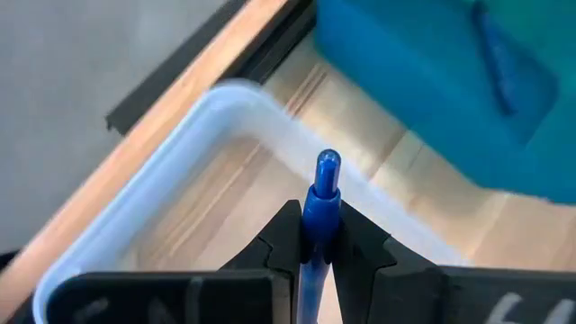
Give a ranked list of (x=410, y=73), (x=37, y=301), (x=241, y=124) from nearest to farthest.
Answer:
1. (x=37, y=301)
2. (x=410, y=73)
3. (x=241, y=124)

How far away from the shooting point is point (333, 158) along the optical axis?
0.242ft

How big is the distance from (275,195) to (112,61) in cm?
97.6

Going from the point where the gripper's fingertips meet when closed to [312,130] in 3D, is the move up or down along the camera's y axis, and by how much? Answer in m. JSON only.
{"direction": "up", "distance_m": 0.042}

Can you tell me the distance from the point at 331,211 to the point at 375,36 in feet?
0.337

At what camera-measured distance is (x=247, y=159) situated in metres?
0.185

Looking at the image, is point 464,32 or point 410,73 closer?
point 410,73

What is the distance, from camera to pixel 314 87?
0.647 feet

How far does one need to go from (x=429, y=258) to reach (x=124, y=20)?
1.090 m

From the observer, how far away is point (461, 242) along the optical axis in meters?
0.200

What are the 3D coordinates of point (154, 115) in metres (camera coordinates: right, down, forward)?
(-0.085, -0.031, 0.182)

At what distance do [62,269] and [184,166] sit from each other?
6.7 centimetres

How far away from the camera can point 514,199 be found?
0.206 metres

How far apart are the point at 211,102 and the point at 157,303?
4.21 inches

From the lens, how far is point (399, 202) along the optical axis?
0.650 ft

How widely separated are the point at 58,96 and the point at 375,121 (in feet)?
3.431

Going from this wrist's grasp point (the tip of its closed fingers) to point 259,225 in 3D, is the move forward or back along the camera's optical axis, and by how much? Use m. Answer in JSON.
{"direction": "forward", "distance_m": 0.074}

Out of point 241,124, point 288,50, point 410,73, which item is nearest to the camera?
point 410,73

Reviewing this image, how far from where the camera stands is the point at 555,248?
206 mm

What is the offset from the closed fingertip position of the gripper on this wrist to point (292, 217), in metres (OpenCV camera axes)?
(-0.009, -0.003, -0.022)

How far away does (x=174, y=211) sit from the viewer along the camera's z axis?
17.9 centimetres

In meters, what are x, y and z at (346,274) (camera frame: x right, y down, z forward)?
(0.015, 0.029, 0.078)

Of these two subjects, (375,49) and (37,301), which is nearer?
(37,301)

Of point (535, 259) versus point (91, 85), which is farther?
point (91, 85)

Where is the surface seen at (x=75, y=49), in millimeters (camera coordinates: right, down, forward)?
(-671, -361, 902)

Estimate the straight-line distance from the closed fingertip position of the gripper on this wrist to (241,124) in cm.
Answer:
8.3

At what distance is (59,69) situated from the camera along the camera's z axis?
89.2 cm
